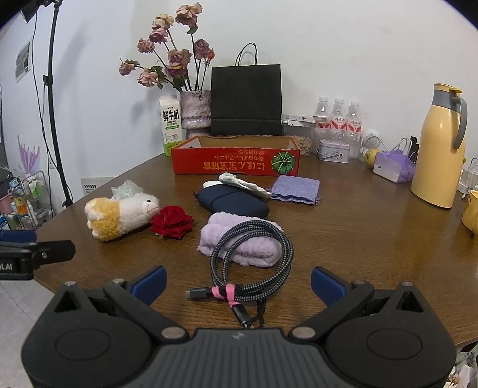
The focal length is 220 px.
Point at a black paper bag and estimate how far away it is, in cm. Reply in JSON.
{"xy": [246, 95], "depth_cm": 67.3}
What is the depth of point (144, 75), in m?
0.586
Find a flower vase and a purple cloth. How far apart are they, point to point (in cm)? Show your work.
Flower vase: pixel (194, 103), depth ≈ 70.9 cm
Purple cloth: pixel (287, 189), depth ≈ 44.7 cm
Difference across the image ≈ 43.3 cm
Depth difference = 70.9 - 44.7 = 26.2 cm
Straight-line distance = √(difference across the image² + depth difference²) = √(43.3² + 26.2²) = 50.6 cm
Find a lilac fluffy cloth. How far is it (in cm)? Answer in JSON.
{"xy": [263, 252], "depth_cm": 23.5}
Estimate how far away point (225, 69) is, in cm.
65.0
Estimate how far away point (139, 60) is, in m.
0.763
